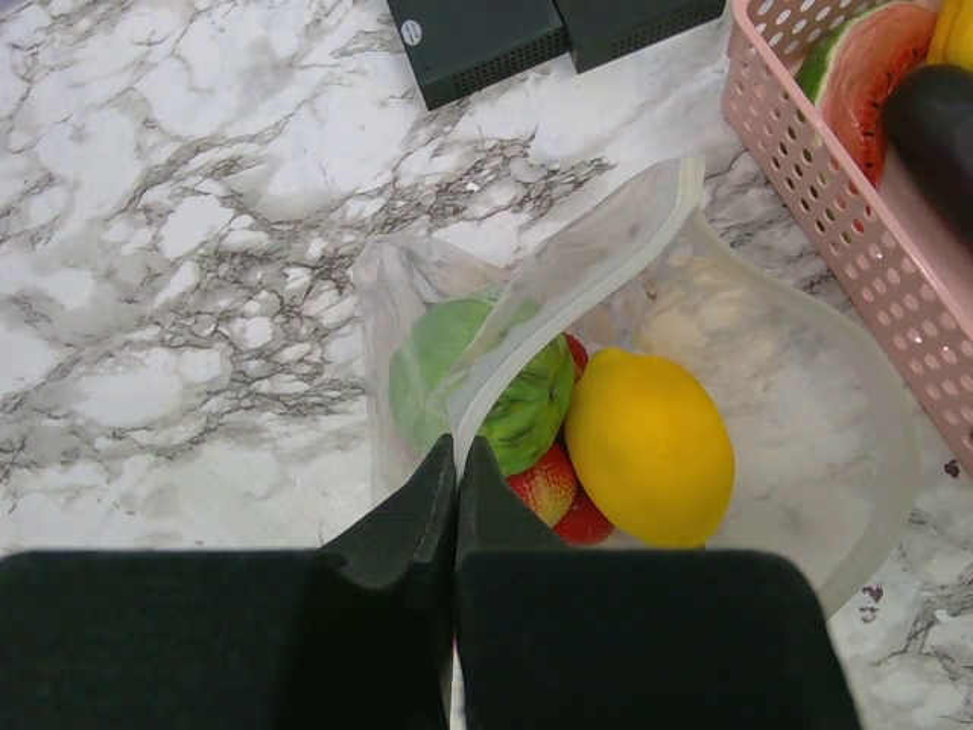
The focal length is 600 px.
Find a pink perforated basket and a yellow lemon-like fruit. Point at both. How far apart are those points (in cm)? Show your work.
Pink perforated basket: pixel (903, 269), depth ≈ 27.5 cm
Yellow lemon-like fruit: pixel (649, 449), depth ≈ 22.8 cm
Gap in the image plane ≈ 15.2 cm
Depth gap = 27.5 - 22.8 = 4.7 cm
Straight-line distance = √(gap in the image plane² + depth gap²) = √(15.2² + 4.7²) = 15.9 cm
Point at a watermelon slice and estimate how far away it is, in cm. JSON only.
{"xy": [853, 69], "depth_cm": 32.7}
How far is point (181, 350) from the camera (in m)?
0.40
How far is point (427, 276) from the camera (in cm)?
37.9
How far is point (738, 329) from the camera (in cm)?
34.7
